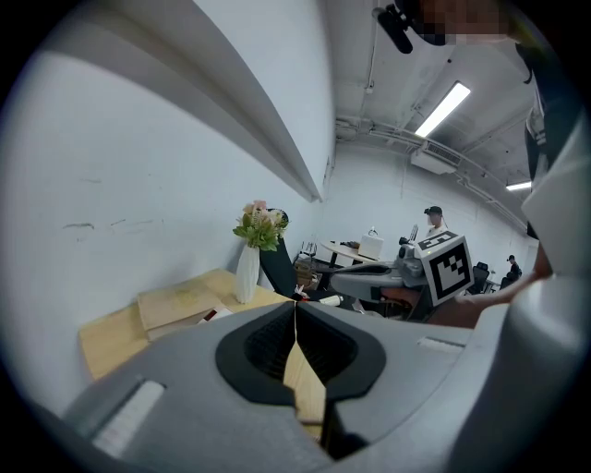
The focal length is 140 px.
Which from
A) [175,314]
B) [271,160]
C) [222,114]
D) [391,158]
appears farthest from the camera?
[391,158]

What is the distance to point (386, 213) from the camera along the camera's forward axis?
3.025 metres

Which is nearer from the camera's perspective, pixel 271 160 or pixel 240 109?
pixel 240 109

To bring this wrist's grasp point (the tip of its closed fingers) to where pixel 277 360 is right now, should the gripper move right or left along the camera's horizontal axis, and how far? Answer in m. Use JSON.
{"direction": "left", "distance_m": 0.020}

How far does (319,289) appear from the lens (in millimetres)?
1283

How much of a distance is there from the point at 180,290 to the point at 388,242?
377.0 centimetres

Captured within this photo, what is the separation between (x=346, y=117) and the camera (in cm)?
222.2

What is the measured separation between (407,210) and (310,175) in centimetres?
301.6

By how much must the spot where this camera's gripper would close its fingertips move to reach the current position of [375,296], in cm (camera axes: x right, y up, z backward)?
(9.9, -2.9, -5.2)

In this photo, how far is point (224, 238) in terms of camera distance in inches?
25.84

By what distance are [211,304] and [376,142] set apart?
4282mm

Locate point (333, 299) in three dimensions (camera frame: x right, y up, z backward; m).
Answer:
(0.302, -0.511, -1.012)

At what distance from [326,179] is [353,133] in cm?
133.7

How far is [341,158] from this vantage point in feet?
10.581

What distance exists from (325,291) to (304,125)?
1.344m

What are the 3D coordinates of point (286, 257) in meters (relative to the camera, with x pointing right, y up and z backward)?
(-0.070, -0.187, -1.136)

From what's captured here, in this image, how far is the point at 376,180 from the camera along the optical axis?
119.62 inches

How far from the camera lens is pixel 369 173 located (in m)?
3.068

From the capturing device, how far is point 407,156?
274.8 centimetres

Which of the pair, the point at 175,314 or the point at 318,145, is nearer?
the point at 175,314

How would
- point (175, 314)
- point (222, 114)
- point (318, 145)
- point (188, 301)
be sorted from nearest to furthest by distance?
point (175, 314) → point (188, 301) → point (222, 114) → point (318, 145)

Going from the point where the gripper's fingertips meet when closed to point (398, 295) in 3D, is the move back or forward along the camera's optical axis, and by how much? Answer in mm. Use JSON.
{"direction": "forward", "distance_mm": 40}

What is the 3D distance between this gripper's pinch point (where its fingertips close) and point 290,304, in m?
0.016

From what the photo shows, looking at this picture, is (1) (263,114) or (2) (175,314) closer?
(2) (175,314)

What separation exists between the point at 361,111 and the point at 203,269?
10.916 ft

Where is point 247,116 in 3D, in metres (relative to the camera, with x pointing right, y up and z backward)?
(-0.219, 0.547, -0.512)

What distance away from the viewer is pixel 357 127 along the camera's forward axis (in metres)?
2.403
